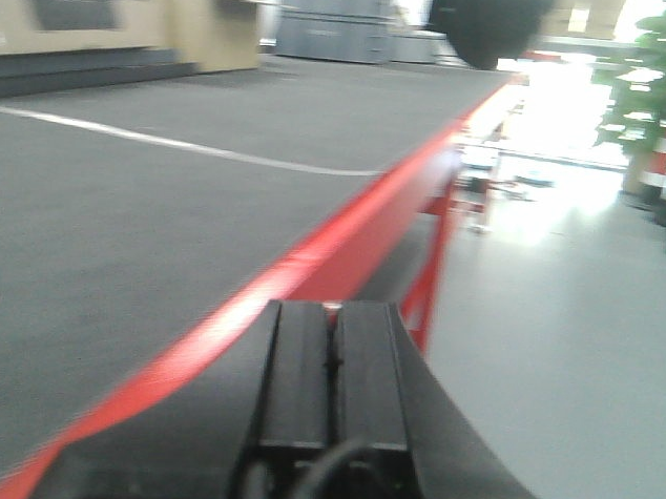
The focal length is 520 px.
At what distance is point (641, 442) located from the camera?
68.77 inches

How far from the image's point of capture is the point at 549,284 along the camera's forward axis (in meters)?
2.770

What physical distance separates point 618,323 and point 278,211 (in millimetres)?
2362

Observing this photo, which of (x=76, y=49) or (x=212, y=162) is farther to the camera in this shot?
(x=76, y=49)

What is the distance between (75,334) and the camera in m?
0.329

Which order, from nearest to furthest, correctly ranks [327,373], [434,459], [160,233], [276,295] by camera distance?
[434,459]
[327,373]
[276,295]
[160,233]

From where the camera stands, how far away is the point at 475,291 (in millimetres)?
2638

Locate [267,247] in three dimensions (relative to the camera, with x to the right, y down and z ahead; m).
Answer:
(-0.059, -0.002, 0.465)

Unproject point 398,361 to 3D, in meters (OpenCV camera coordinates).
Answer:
(0.012, 0.021, 0.098)

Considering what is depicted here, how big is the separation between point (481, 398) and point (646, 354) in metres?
0.847

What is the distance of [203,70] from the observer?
136.7cm

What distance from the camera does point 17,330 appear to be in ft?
1.071

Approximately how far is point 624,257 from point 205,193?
10.388 ft

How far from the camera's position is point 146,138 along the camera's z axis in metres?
0.791

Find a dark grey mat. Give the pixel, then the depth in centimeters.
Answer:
(155,229), 49.0 centimeters

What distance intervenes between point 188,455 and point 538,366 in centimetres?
223.8

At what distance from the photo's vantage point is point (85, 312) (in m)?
0.354

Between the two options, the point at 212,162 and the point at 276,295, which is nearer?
the point at 276,295
